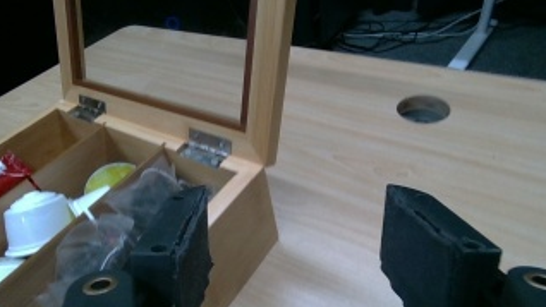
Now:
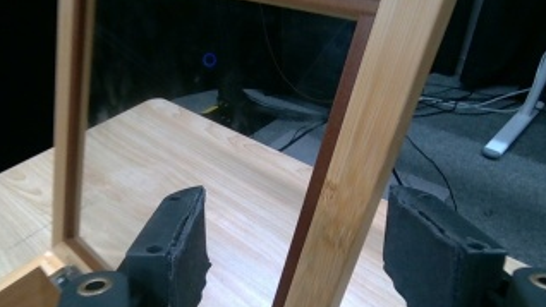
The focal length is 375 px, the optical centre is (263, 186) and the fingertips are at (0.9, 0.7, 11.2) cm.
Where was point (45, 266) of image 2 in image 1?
[61, 107]
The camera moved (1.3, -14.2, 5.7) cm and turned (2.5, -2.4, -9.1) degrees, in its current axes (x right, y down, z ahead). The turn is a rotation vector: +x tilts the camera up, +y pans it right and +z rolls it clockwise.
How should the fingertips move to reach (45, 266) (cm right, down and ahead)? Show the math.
Match in image 1: (61, 107)
Lens distortion: small
Corrected for the turn = (61, 107) rotated by (-2.5, 2.4, 9.1) degrees = (96, 97)
Parallax in y = 97 − 266 = -169 px
Pixels from centre = 97 − 186 = -89 px
Depth = (focal length × move down − pixels from centre × move ahead) ÷ parallax = (375 × (-14.2) − (-89) × 5.7) ÷ (-169) = (-5325 − (-507.3)) ÷ (-169) = -4817.7 ÷ (-169) = 28.5 cm
Right of the camera ≈ -16.8 cm
Down from the camera ≈ 6.1 cm
Offset = (right, down, depth) − fingertips = (-16.8, 6.1, 28.5) − (0.9, 0.7, 11.2) = (-17.7, 5.4, 17.3) cm
Between the fingers? no
